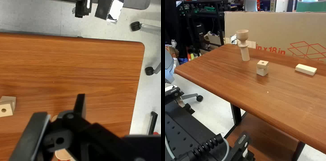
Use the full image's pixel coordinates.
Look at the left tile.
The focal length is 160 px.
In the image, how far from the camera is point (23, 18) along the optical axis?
1.033 meters

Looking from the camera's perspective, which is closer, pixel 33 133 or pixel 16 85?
pixel 33 133

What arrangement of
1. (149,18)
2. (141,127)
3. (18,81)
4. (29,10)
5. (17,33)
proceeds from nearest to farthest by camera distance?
(17,33)
(18,81)
(29,10)
(149,18)
(141,127)

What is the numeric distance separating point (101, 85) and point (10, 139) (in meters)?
0.269

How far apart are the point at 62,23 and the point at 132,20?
485mm

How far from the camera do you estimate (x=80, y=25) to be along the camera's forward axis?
3.576 feet

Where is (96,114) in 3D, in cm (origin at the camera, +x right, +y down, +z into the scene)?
(4.4, 9.6, 46.2)

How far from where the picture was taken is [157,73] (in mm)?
1263

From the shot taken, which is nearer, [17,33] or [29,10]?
[17,33]

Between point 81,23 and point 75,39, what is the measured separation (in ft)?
2.467

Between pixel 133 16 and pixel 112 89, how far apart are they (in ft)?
2.847

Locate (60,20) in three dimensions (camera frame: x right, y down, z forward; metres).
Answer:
(-0.124, -0.377, 1.063)

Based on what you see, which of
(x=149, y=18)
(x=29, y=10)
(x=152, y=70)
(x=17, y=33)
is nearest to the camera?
(x=17, y=33)

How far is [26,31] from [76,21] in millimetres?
313

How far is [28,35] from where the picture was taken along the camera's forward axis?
372 millimetres

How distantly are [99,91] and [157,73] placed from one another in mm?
1068

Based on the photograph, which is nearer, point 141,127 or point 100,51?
point 100,51

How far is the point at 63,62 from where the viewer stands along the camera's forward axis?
39.8 centimetres

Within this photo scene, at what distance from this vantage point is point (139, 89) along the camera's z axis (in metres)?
1.344

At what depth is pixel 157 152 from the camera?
79 mm

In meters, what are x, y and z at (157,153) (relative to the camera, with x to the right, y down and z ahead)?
(0.039, 0.037, 0.079)

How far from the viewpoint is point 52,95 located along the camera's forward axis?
422 mm

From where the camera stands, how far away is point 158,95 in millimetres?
1396
